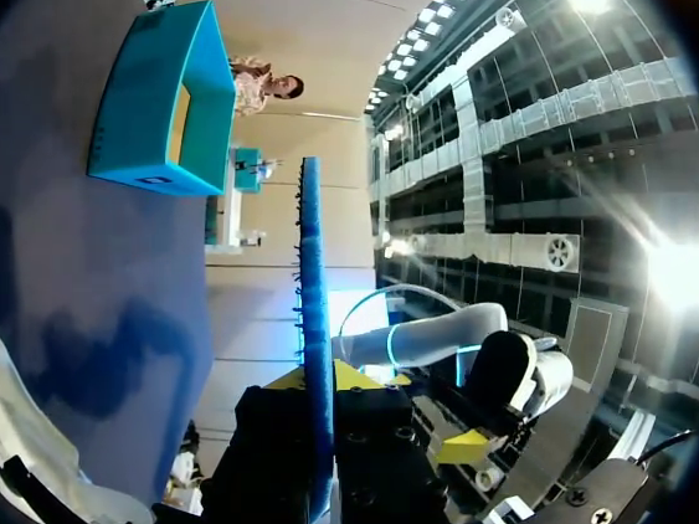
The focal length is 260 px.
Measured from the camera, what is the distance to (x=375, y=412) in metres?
0.07

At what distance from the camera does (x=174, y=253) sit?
0.58 meters

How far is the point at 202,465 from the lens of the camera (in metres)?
1.78

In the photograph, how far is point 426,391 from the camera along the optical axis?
0.27m

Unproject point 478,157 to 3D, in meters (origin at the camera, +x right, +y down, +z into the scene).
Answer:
(2.222, -1.757, 3.824)

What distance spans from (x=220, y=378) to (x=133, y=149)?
7.378 ft

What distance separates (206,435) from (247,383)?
0.78 meters

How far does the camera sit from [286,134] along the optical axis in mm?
2342

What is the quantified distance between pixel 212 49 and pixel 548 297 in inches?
169.23

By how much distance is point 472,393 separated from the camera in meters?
0.24

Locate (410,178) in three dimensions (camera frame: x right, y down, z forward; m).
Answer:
(1.371, -1.849, 5.530)

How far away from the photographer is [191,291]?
727 mm

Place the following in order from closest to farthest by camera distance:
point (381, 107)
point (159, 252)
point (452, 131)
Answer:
point (159, 252), point (452, 131), point (381, 107)

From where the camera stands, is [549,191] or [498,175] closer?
[549,191]

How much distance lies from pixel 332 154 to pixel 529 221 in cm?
305.1

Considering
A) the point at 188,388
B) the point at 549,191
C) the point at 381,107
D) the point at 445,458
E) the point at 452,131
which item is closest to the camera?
the point at 445,458

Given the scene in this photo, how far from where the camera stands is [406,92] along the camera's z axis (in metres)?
5.17

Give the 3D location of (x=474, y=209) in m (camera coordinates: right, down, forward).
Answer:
(2.165, -0.893, 4.090)

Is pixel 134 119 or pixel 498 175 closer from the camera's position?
pixel 134 119

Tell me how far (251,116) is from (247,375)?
2.50 m

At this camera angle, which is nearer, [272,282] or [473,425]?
[473,425]

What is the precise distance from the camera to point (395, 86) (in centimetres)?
504.1

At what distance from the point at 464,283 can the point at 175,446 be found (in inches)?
190.82
